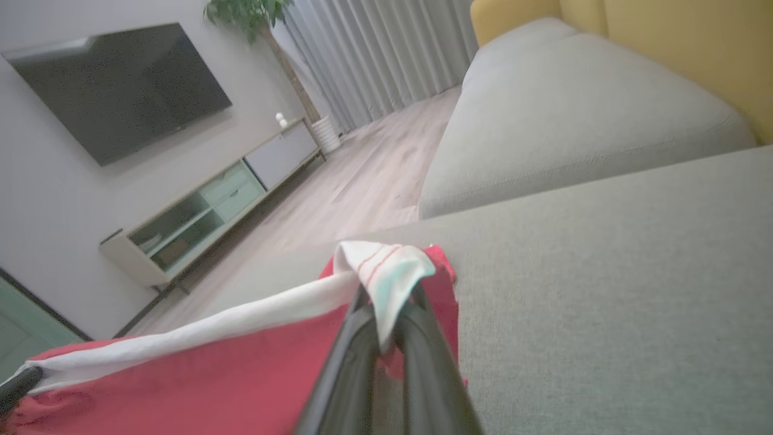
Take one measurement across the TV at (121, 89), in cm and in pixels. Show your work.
Actual span ≈ 75.9 cm
Edges: (96, 36), (148, 144)
Span in the image = √((148 - 96)² + (144 - 36)²) = 120 px
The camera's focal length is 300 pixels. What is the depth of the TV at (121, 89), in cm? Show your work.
Distance from the camera = focal length × actual span / span in the image = 300 × 75.9 / 120 = 189.8 cm
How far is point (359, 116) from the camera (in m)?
3.971
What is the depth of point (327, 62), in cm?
366.1
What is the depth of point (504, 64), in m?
1.227
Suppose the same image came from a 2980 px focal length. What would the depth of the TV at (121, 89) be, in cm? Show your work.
Distance from the camera = focal length × actual span / span in the image = 2980 × 75.9 / 120 = 1884.9 cm
